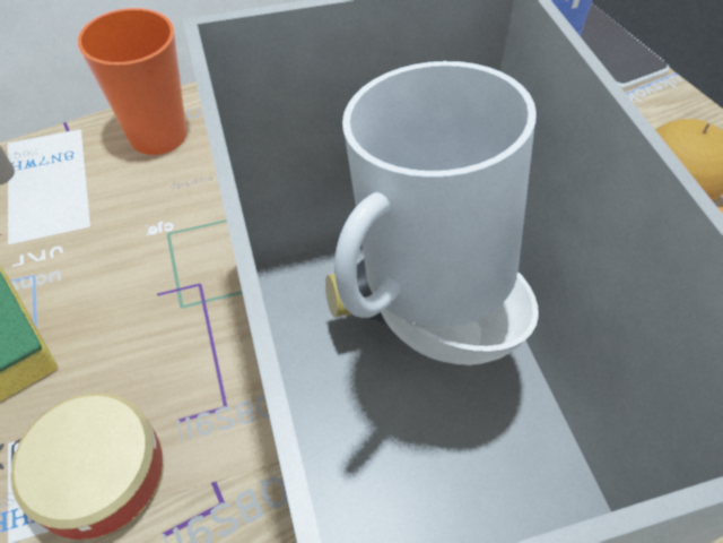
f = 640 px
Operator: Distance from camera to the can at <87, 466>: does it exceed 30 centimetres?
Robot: yes
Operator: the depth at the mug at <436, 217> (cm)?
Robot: roughly 28.9 centimetres
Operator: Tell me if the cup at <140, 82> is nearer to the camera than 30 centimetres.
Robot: no
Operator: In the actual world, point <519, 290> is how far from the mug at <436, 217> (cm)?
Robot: roughly 14.6 centimetres
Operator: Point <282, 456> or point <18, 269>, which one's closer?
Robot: point <282, 456>
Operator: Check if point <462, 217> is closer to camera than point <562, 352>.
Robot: yes
